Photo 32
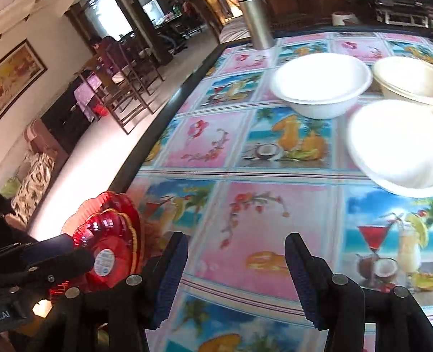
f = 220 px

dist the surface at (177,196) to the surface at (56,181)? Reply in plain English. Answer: The real-world distance between the surface at (177,196) and the surface at (56,181) is approximately 3442mm.
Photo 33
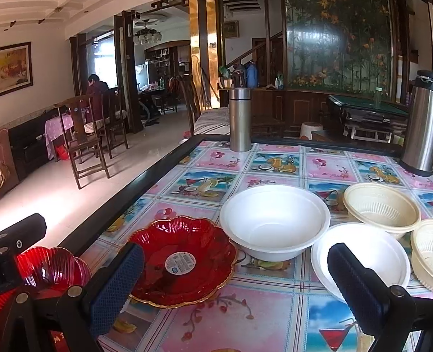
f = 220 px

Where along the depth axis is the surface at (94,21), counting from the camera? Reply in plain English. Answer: From the viewpoint of this photo, the surface at (94,21) is 3164mm away.
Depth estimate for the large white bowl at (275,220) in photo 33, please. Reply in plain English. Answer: The large white bowl at (275,220) in photo 33 sits 339mm from the camera.
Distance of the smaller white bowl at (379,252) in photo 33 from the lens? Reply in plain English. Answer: The depth of the smaller white bowl at (379,252) in photo 33 is 219mm.
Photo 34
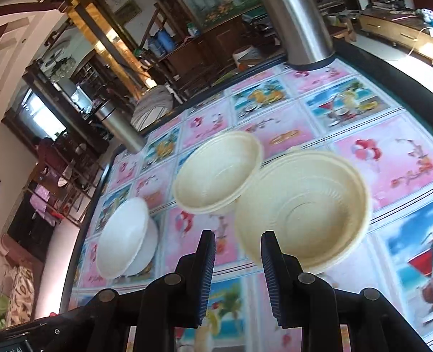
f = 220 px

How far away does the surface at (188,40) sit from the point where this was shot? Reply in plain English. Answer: From where the picture was taken, the surface at (188,40) is about 2685mm away.
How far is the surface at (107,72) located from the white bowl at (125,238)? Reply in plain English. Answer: The surface at (107,72) and the white bowl at (125,238) are 6708mm apart.
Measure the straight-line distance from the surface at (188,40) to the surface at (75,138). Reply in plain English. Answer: Going straight from the surface at (188,40) to the surface at (75,138) covers 2507mm.
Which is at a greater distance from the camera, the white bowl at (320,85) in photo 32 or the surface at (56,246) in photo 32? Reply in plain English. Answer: When the white bowl at (320,85) in photo 32 and the surface at (56,246) in photo 32 are compared by camera distance, the farther is the white bowl at (320,85) in photo 32.
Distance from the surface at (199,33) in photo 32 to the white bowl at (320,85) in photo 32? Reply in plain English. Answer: Straight-line distance, the white bowl at (320,85) in photo 32 to the surface at (199,33) in photo 32: 5843mm.
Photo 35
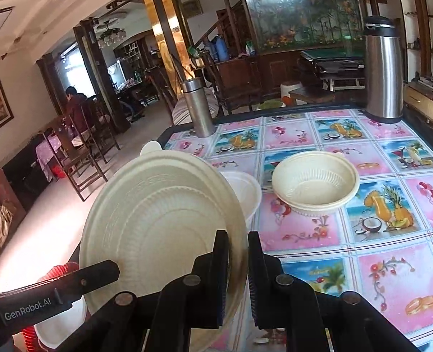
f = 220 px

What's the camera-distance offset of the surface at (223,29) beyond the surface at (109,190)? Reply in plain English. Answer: The distance from the camera to the surface at (223,29) exceeds that to the surface at (109,190) by 2727mm.
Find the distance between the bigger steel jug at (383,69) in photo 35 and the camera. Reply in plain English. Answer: Measured from the camera, the bigger steel jug at (383,69) in photo 35 is 413mm away.
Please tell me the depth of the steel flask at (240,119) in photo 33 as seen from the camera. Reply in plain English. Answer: In camera coordinates, the steel flask at (240,119) in photo 33 has a depth of 611mm.
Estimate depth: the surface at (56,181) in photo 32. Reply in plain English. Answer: The depth of the surface at (56,181) in photo 32 is 2767mm.
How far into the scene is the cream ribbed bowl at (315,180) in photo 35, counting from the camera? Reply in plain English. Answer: The cream ribbed bowl at (315,180) in photo 35 sits 384mm from the camera.
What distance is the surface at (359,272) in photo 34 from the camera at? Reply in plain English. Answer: The distance from the camera to the surface at (359,272) in photo 34 is 167mm.
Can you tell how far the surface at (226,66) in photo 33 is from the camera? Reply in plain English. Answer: The camera's distance to the surface at (226,66) in photo 33 comes out to 3194mm.
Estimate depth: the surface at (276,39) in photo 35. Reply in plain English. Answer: The camera is separated from the surface at (276,39) in photo 35 by 2731mm.
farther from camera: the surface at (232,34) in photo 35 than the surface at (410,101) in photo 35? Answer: Yep
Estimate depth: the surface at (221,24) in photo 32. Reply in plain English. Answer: Along the camera's viewing axis, the surface at (221,24) in photo 32 is 1632mm out.
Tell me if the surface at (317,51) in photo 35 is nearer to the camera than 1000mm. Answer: Nope
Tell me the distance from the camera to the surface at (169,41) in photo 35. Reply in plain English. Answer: Relative to the camera, the surface at (169,41) in photo 35 sits at a depth of 2880mm.
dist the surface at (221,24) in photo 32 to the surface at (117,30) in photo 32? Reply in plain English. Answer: The surface at (221,24) in photo 32 and the surface at (117,30) in photo 32 are 3420mm apart.
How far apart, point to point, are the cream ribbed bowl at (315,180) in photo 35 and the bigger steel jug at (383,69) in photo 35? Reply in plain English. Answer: Going straight from the cream ribbed bowl at (315,180) in photo 35 to the bigger steel jug at (383,69) in photo 35 covers 394mm.
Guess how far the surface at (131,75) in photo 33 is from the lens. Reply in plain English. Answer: From the lens, the surface at (131,75) in photo 33 is about 3791mm away.
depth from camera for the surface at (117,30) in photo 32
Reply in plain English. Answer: The camera's distance to the surface at (117,30) in photo 32 comes out to 3615mm.
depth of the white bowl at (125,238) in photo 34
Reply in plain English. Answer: Looking through the camera, the white bowl at (125,238) in photo 34 is about 385mm away.
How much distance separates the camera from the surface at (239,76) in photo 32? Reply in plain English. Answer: The estimated depth of the surface at (239,76) in photo 32 from the camera is 466mm.
